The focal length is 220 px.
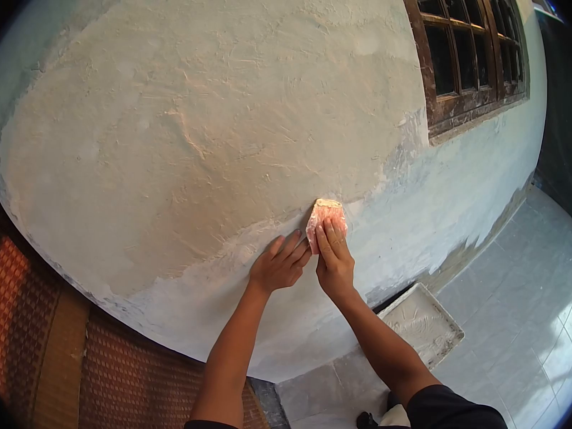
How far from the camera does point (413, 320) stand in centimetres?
75.0

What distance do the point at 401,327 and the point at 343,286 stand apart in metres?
0.653

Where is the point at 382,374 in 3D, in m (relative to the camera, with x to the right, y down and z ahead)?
(0.177, 0.292, 0.293)

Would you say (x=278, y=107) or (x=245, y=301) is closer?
(x=278, y=107)

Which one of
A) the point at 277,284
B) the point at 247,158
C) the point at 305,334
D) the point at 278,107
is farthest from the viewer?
the point at 305,334

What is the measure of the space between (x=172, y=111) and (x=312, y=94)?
0.202m

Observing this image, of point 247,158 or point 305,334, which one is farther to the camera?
point 305,334

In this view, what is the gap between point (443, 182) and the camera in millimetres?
508

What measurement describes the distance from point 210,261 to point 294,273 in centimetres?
17.2

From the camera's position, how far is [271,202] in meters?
0.381

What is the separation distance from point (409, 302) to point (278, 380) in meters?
0.922

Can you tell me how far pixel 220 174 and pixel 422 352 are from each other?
37.30 inches

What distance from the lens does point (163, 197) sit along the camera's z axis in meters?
0.307

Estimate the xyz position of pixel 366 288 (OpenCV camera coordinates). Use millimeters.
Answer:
(273, 250, 684)

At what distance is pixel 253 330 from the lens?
0.361 meters

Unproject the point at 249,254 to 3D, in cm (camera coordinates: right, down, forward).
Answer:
(-7.3, 8.1, 43.5)

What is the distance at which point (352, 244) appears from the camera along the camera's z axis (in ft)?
1.704

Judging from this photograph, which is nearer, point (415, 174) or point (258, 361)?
point (415, 174)

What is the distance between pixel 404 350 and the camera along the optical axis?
0.282m

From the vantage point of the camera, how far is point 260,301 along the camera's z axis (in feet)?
1.325

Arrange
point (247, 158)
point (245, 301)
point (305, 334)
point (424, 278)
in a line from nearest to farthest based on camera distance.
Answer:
point (247, 158), point (245, 301), point (305, 334), point (424, 278)

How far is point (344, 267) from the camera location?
1.195ft

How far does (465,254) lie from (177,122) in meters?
1.487
